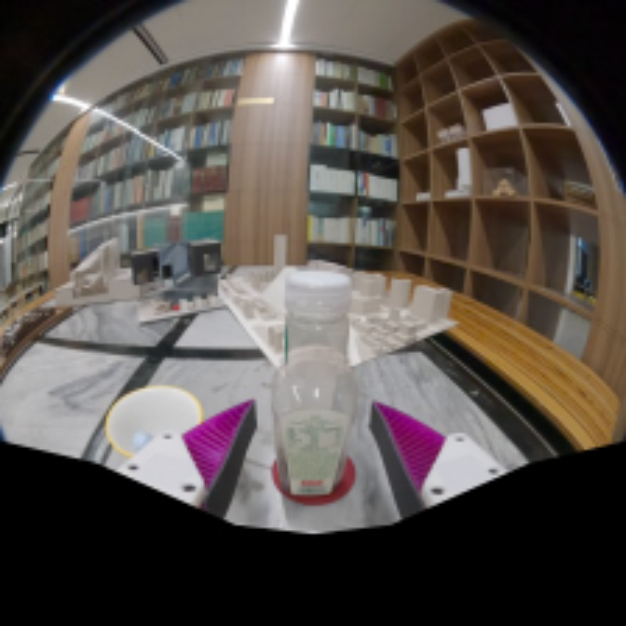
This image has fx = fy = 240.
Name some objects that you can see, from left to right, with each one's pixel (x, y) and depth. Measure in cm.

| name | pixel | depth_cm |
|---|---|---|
| white bowl | [152, 409] | 19.2 |
| white architectural model | [157, 308] | 63.9 |
| white box | [280, 241] | 107.7 |
| clear plastic bottle | [314, 398] | 13.9 |
| red round coaster | [347, 479] | 21.0 |
| wooden bookshelf | [353, 157] | 232.2 |
| white architectural model | [384, 319] | 63.2 |
| white box | [401, 289] | 77.9 |
| white box | [428, 303] | 66.2 |
| white box | [445, 294] | 68.8 |

